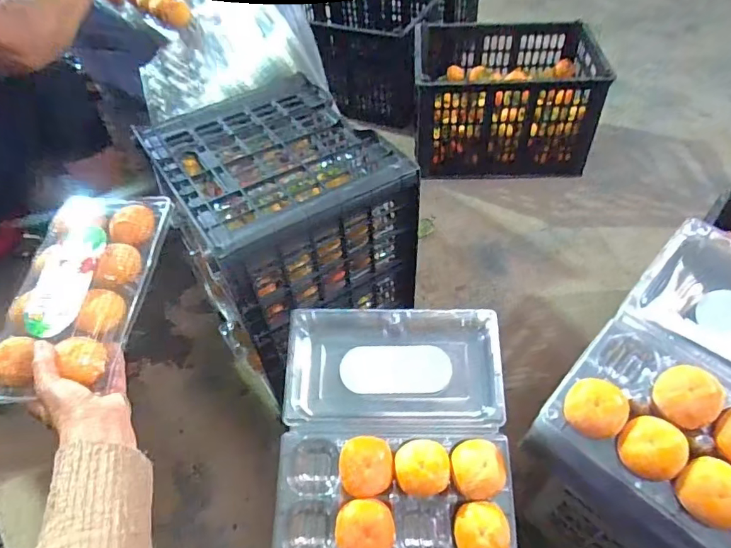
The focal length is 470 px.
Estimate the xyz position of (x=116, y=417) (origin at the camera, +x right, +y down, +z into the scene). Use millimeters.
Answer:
(-232, 134, 446)

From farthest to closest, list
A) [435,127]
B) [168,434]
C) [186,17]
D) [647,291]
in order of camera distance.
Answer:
[435,127] > [186,17] > [168,434] > [647,291]

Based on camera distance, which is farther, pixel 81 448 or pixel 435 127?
pixel 435 127

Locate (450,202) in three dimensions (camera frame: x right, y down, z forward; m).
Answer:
(0.248, -0.206, 1.359)

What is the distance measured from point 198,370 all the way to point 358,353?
22.93 inches

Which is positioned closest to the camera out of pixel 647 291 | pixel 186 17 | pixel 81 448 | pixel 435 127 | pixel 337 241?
pixel 81 448

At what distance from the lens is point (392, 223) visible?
70.7 centimetres

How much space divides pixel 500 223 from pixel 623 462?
2.986ft

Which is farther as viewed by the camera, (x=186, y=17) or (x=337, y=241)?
(x=186, y=17)

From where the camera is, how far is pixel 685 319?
0.519m

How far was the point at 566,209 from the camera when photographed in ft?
4.144

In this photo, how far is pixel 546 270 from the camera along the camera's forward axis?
3.766ft

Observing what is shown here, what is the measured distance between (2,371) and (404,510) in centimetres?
44.3

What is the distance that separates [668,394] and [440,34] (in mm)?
1271

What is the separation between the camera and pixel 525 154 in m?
1.333

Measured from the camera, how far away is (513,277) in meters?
1.144

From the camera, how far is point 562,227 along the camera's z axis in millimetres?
1234

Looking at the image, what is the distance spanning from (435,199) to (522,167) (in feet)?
0.877

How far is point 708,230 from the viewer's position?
0.509m

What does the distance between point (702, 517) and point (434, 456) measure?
0.253 meters

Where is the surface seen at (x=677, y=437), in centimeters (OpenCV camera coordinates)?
(29.9, 15.7, 43.3)

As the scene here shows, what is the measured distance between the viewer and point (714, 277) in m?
0.510

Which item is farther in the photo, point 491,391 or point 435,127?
point 435,127
